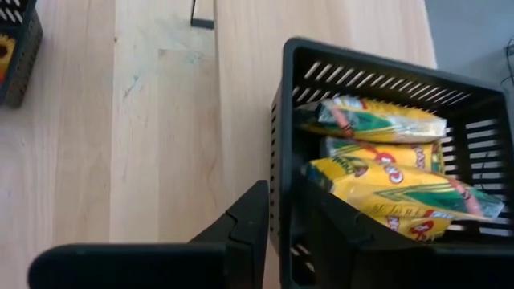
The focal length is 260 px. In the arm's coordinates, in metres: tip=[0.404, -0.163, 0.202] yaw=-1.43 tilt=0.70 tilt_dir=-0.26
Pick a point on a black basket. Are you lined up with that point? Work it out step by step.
Black basket: pixel (327, 71)
Going straight down, the gripper lands at: (283, 189)
Error right in the picture ≈ 0.029 m
Error up in the picture ≈ 0.065 m
Picture right, in the arm's axes = (cos(yaw), sin(yaw)) = (cos(-1.43), sin(-1.43)) = (0.140, -0.990)
Picture up, in the arm's axes = (-sin(yaw), cos(yaw)) = (0.990, 0.140)
Move = error right × picture right + error up × picture up = 0.029 × (0.140, -0.990) + 0.065 × (0.990, 0.140) = (0.068, -0.020) m
New position = tip + move = (0.404, -0.163) + (0.068, -0.020) = (0.472, -0.183) m
Length of the move = √(0.068² + (-0.020)²) = 0.071 m
Lined up (within 0.02 m)? 0.071 ≥ 0.02, so no
